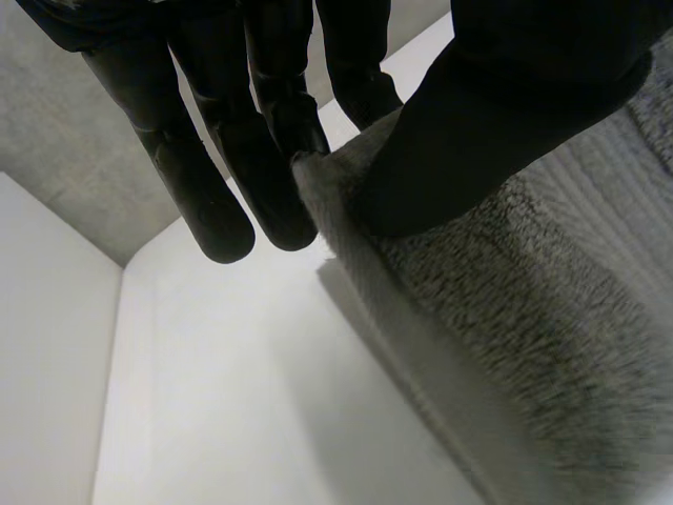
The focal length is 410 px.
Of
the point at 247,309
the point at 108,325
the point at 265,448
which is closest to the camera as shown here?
the point at 265,448

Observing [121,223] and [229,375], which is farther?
[121,223]

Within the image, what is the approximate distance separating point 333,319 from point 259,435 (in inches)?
3.85

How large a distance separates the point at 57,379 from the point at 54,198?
33.2cm

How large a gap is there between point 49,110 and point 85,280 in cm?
23.6

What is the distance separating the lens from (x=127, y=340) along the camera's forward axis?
1.575 feet

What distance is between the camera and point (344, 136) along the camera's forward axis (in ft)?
1.81

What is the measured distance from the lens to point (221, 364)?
355mm

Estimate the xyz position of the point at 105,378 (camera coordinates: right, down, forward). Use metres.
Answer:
(-0.250, 0.132, 0.442)

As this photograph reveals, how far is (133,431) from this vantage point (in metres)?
0.36

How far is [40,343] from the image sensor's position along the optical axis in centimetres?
40.3

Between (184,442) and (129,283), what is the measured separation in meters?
0.35

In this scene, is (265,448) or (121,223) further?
(121,223)

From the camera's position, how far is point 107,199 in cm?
63.2

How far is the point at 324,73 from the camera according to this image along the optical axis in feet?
2.18

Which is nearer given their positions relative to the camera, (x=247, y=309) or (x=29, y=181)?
(x=247, y=309)

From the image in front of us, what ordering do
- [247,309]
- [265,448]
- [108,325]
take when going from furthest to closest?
1. [108,325]
2. [247,309]
3. [265,448]

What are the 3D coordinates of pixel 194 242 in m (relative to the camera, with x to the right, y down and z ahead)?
(-0.200, -0.019, 0.574)

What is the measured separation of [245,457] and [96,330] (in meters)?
0.31

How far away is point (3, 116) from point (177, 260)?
0.29 m

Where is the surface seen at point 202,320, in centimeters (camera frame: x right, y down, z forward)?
(-13.7, 6.5, 41.8)

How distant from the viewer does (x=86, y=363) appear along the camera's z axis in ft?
1.43

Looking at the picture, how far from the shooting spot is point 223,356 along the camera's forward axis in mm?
362
